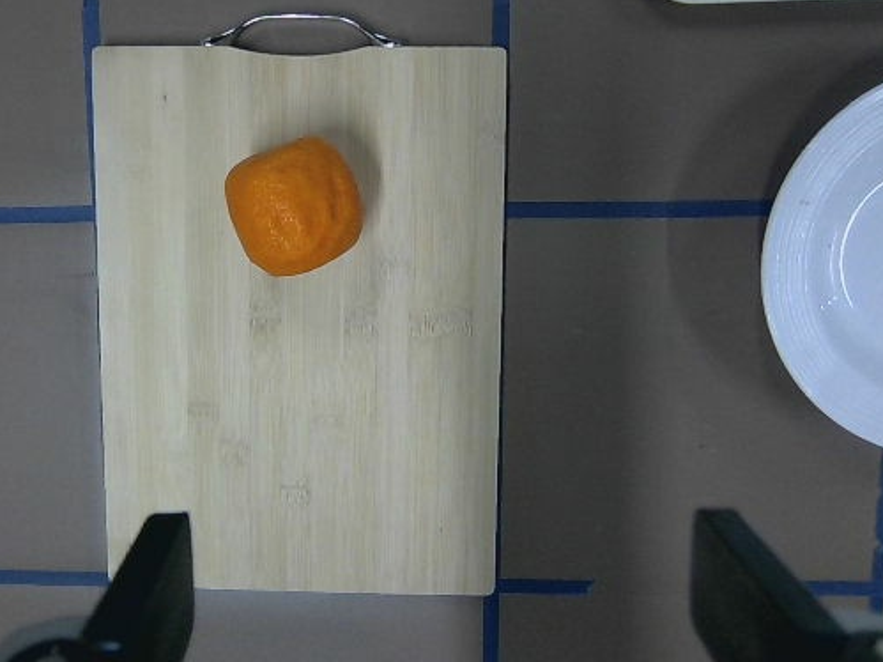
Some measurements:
To centre the metal handle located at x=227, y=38 by extending the frame, which side should I extend, right or left?
1) left 2) right

1) left

Which side of the frame should the arm head for if it wants to avoid the orange located at x=292, y=200: right or left?
1) left 2) right

2) right

To tow the metal handle closer to the centre of the photo, which side of it should the rope be tied to, left or right?
1) right 2) left

1) right

